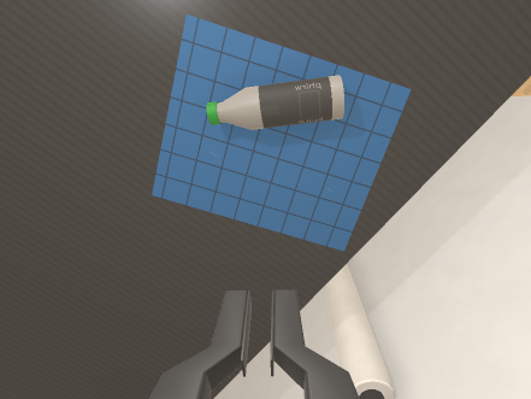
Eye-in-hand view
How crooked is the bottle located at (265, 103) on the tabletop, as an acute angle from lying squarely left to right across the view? 8 deg
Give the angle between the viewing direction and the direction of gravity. 19 deg
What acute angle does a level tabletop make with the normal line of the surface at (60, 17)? 90 deg
